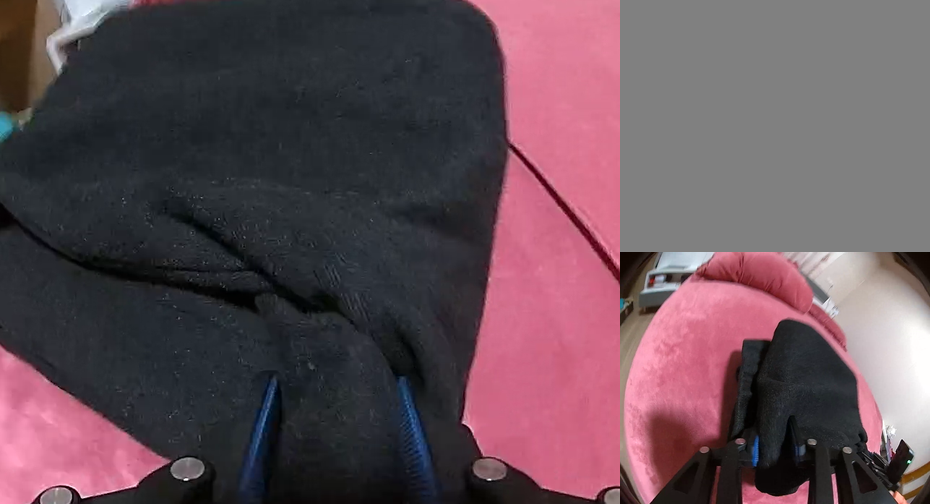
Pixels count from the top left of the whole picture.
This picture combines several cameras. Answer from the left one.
Input: What's the straight distance from point (612, 387) over to point (507, 50)?
[A] 346 mm
[B] 188 mm
Output: A
Input: What's the straight distance from point (300, 110) over to point (407, 283)?
[A] 50 mm
[B] 98 mm
Output: B
Input: What's the straight distance from point (302, 253) over to point (347, 452)?
[A] 67 mm
[B] 39 mm
[C] 13 mm
[D] 23 mm
Output: A
Input: So how far away from us is point (300, 110) in this picture?
[A] 193 mm
[B] 284 mm
Output: A
Input: Which one is more in the foreground, point (347, 452) or point (612, 387)?
[A] point (612, 387)
[B] point (347, 452)
Output: B
Input: Say the depth of point (407, 283).
[A] 228 mm
[B] 139 mm
Output: B
